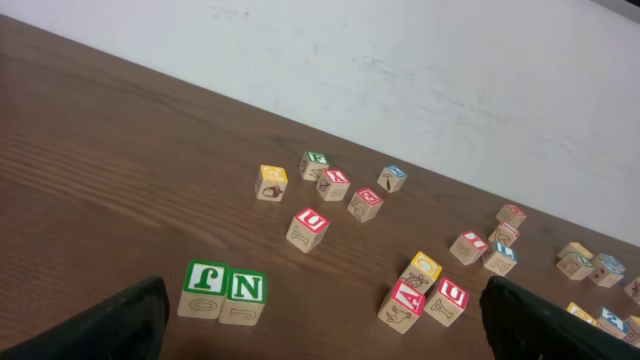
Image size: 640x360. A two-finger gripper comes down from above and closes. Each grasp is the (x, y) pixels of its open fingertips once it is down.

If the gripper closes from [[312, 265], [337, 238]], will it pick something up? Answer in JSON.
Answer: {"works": false, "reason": "slips"}

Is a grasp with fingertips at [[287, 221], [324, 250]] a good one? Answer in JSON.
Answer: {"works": true}

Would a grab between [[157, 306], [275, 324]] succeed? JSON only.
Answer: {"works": true}

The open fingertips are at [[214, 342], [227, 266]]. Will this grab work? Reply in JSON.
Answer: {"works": true}

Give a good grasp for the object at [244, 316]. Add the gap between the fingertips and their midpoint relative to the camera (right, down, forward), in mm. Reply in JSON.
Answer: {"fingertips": [[178, 271], [266, 333]], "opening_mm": 87, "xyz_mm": [-80, 95, 255]}

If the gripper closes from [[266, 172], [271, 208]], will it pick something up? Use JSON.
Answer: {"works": true}

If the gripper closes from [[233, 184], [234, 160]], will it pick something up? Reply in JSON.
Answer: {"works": false, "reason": "misses"}

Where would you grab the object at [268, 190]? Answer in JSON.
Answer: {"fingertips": [[246, 186], [288, 191]]}

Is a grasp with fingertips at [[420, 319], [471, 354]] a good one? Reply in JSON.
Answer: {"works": false, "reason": "misses"}

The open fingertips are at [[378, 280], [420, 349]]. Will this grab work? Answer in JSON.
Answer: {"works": true}

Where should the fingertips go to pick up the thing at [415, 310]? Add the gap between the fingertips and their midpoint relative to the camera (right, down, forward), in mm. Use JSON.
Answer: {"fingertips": [[373, 294], [421, 328]], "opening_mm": 53, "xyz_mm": [72, 125, 311]}

